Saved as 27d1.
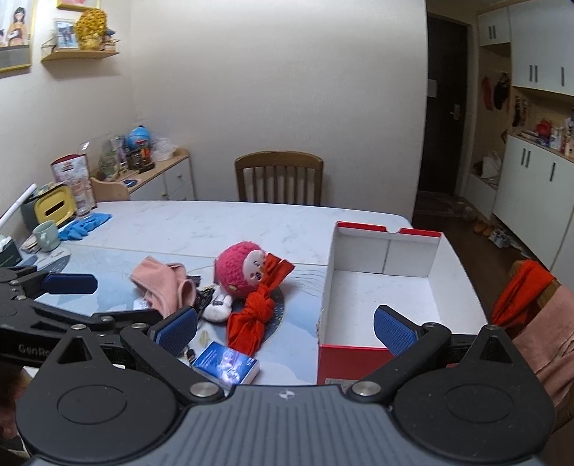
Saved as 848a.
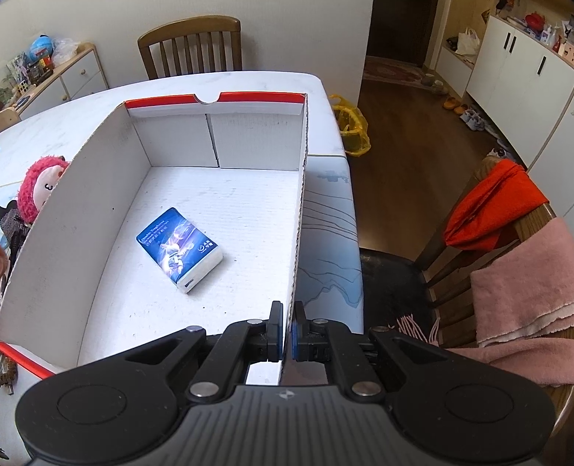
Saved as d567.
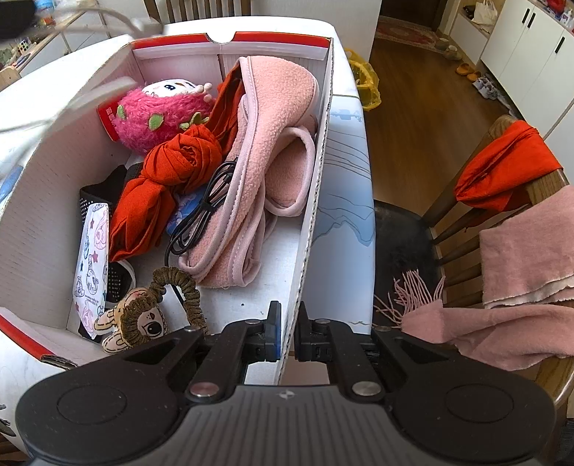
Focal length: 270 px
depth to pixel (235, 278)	179 millimetres
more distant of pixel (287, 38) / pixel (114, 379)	Pixel (287, 38)
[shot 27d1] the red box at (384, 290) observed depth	414 millimetres
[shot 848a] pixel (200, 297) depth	215 millimetres
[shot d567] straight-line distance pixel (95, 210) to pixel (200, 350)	159 millimetres
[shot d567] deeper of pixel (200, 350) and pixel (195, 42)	Pixel (195, 42)
